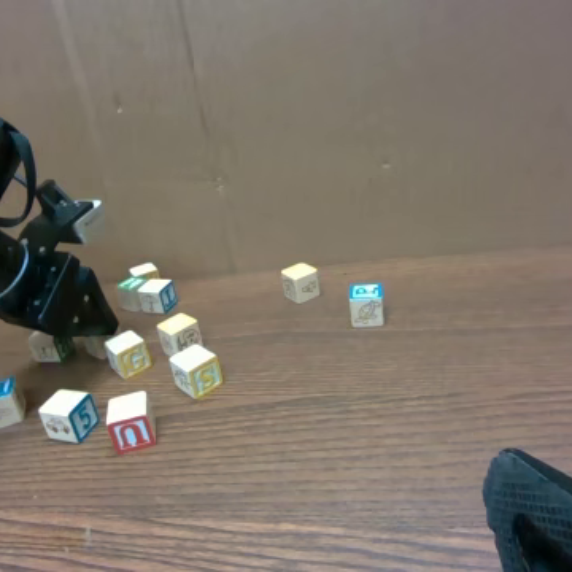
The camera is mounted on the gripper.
the blue-faced cube located at [366, 293] lateral side vs the fingertips:
right
tool tip to the cream cube located at [193, 363]:
33.6 cm
approach-axis distance from the gripper tips to the blue-faced cube located at [366, 293]:
36.2 cm
